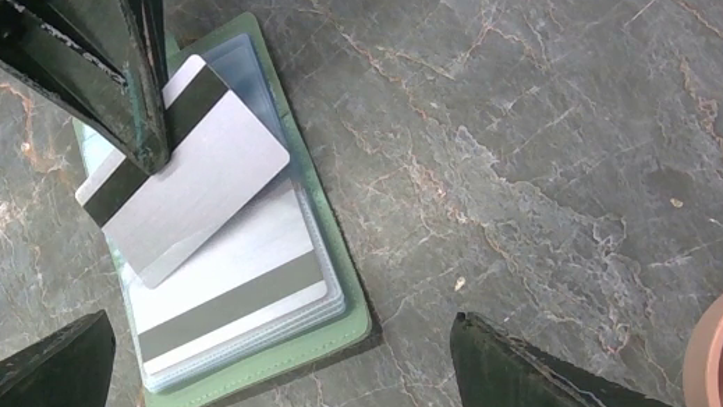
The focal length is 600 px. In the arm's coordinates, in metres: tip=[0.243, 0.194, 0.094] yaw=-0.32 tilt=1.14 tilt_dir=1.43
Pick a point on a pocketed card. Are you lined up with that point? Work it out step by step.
Pocketed card: pixel (160, 212)
Spot straight below the gripper: (357, 346)
Offset right in the image ≈ -0.078 m
Offset up in the image ≈ 0.055 m
Image right, in the arm's axes = (cos(yaw), sin(yaw)) = (cos(-0.32), sin(-0.32)) = (0.949, -0.315)
Image up, in the arm's axes = (-sin(yaw), cos(yaw)) = (0.315, 0.949)
Move = offset right * image right + offset up * image up = -0.078 * (0.949, -0.315) + 0.055 * (0.315, 0.949) = (-0.057, 0.077) m
Goal = tip + move = (0.243, 0.194) + (-0.057, 0.077) = (0.186, 0.271) m
Length of the move = sqrt((-0.057)^2 + 0.077^2) = 0.096 m
Lined up (within 0.02 m)? 0.096 >= 0.02, so no
